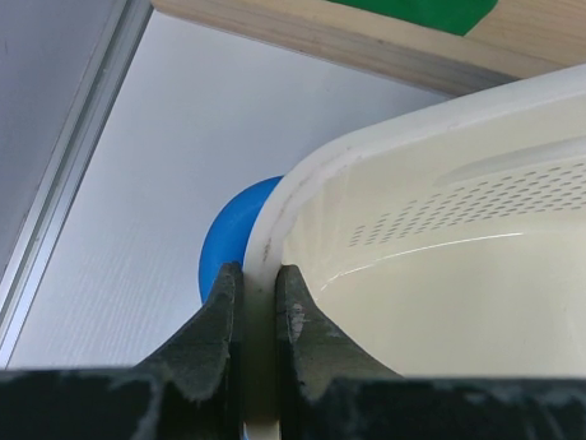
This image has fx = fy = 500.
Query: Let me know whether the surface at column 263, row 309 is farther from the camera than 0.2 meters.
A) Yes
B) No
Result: B
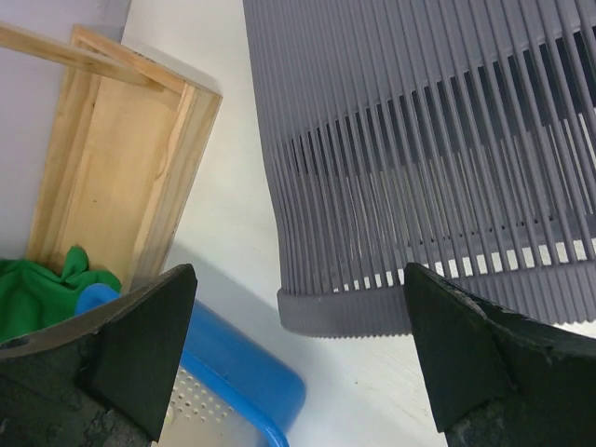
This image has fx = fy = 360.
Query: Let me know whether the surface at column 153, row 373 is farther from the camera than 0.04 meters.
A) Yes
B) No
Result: A
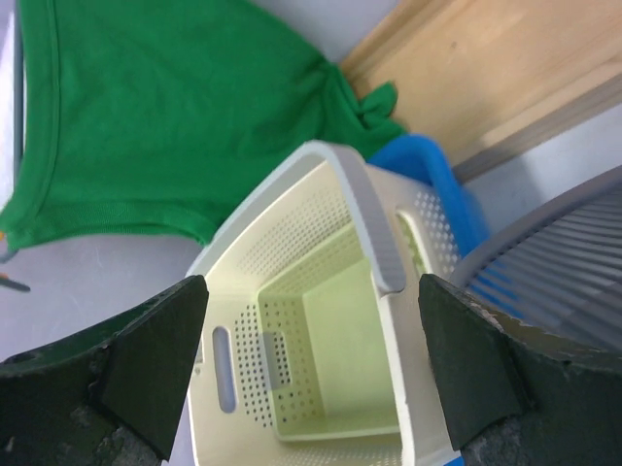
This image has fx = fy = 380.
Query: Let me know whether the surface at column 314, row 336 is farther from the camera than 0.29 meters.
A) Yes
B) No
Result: A
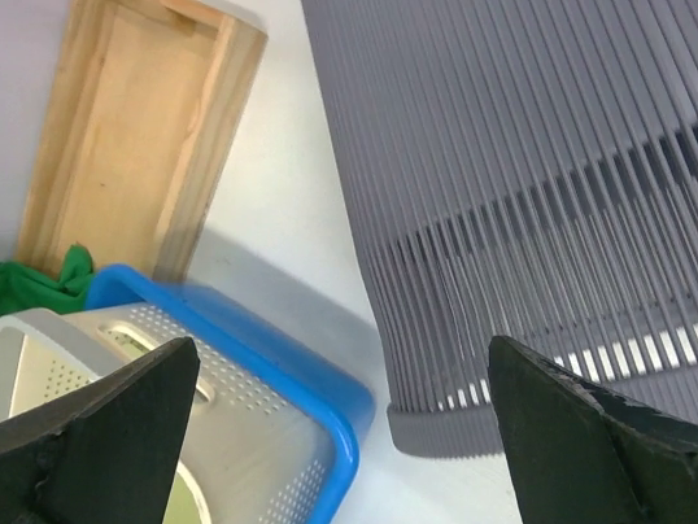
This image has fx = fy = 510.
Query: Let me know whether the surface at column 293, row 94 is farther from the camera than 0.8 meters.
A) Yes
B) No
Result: B
